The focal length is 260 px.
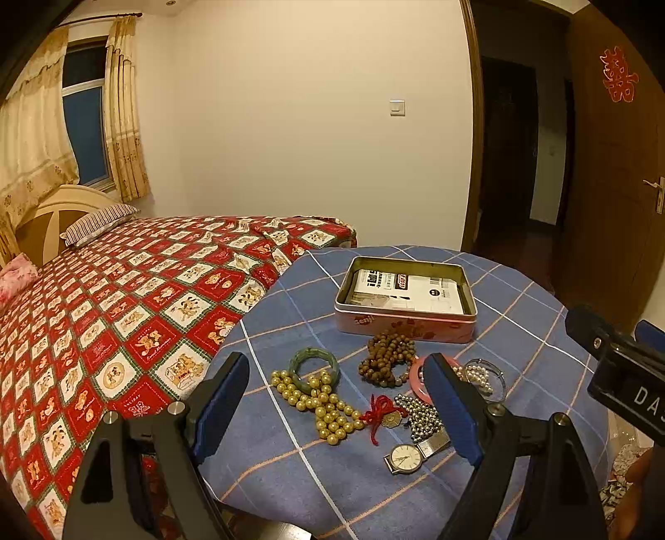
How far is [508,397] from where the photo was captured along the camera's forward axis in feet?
0.76

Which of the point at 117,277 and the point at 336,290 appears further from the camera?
the point at 117,277

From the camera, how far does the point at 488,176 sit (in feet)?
7.79

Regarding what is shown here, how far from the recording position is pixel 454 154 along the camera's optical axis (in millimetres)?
1201

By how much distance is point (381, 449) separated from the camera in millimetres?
210

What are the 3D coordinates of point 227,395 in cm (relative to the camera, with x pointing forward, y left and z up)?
(8.5, 4.1, -4.2)

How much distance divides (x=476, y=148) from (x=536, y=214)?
210.8 centimetres

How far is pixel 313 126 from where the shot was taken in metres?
1.39

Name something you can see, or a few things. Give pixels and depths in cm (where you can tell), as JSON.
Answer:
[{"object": "blue plaid table", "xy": [316, 470], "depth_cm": 19.0}, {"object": "silver bead chain", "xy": [420, 413]}, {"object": "red patterned cover", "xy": [125, 299], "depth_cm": 45.0}, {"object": "wristwatch", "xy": [405, 457], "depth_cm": 19.2}, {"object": "open pink tin", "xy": [405, 328], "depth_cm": 33.3}, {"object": "red-corded charm", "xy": [380, 416], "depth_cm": 24.0}]

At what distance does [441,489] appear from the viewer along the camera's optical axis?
0.16 meters

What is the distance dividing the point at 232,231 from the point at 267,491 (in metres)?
0.74

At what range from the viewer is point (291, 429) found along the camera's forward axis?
0.748ft

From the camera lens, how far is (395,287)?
1.467 ft

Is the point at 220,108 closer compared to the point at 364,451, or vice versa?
the point at 364,451

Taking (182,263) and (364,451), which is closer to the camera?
(364,451)

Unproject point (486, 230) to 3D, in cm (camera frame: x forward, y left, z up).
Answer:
(238.9, -164.2, 60.9)

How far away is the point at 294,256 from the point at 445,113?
1.25m

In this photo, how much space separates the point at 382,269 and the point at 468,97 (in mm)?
1312
